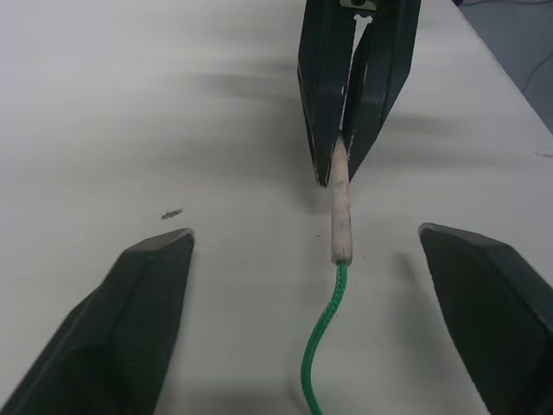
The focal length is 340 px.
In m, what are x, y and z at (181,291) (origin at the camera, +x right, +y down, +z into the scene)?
(-0.026, 0.023, 0.093)

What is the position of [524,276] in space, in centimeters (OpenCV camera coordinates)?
(4.8, 1.3, 6.5)

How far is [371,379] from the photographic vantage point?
3.42 inches

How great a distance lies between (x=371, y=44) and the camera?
101mm

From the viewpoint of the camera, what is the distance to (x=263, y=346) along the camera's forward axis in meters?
0.093

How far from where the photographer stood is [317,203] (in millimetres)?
123

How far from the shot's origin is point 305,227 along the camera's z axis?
11.7cm

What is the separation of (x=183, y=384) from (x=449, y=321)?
0.068m

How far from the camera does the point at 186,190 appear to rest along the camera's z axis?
127 mm

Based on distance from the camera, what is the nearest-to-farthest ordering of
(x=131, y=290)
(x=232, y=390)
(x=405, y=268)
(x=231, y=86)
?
(x=131, y=290)
(x=232, y=390)
(x=405, y=268)
(x=231, y=86)

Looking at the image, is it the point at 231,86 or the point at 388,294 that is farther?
the point at 231,86

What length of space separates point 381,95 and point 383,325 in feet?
0.219

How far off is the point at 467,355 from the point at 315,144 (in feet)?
0.218

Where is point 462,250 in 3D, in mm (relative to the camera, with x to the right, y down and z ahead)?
(43, 10, 77)

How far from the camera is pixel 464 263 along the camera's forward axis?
76mm

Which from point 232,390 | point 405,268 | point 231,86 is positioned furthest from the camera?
point 231,86

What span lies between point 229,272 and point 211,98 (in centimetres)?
9.2

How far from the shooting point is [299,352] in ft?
0.301

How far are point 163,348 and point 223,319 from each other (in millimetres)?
23

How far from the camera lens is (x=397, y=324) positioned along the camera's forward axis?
0.096 m

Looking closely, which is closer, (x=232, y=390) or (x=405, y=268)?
(x=232, y=390)

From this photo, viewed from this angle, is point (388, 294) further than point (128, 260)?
Yes

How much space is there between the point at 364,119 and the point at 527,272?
2.25 inches
